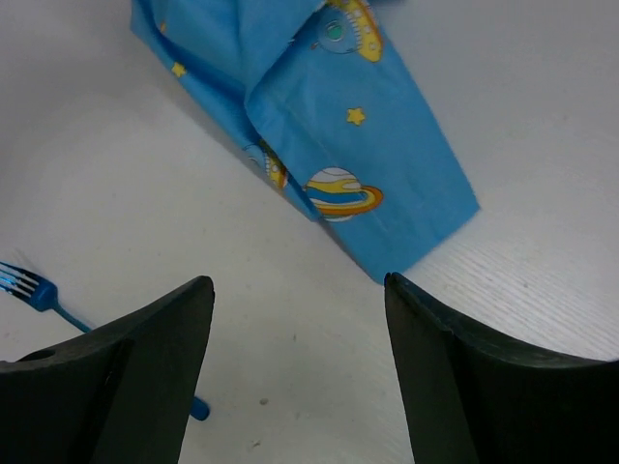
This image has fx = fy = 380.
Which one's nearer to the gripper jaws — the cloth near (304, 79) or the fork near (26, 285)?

the cloth

